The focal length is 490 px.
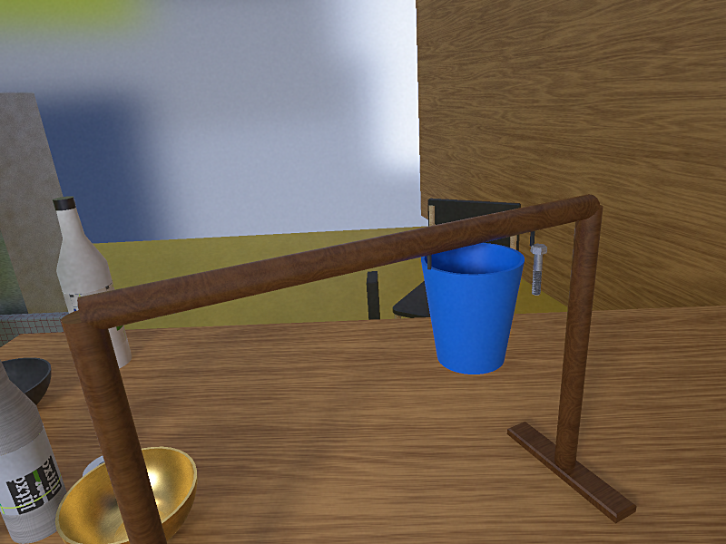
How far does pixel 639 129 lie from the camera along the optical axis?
228.7 cm

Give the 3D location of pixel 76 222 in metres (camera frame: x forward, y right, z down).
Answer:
(0.788, -0.462, -0.080)

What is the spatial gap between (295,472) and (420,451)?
15.7 cm

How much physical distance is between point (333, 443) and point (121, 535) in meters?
0.255

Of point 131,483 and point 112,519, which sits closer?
point 131,483

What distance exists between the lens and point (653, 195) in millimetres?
2259

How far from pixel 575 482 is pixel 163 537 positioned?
0.422 meters

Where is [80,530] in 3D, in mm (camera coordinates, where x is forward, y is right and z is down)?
(503, -291, 267)

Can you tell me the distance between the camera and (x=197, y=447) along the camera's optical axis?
0.650m

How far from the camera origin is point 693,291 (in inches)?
83.60

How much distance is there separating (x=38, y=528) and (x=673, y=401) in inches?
31.36

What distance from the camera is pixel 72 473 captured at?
2.030 feet

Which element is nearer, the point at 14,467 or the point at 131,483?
the point at 131,483

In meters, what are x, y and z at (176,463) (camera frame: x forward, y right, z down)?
(0.564, -0.215, 0.221)

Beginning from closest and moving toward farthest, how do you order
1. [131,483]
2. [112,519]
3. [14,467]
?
[131,483], [14,467], [112,519]

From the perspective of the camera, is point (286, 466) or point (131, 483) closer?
point (131, 483)

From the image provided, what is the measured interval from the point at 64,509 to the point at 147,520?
22.9cm

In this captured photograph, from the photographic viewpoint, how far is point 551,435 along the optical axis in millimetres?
627

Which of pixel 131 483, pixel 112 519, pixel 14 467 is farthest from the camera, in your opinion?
pixel 112 519

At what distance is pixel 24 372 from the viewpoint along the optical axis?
80.2 centimetres

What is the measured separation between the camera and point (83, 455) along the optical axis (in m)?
0.650

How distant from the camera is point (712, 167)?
6.410 ft

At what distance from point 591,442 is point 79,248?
805 millimetres
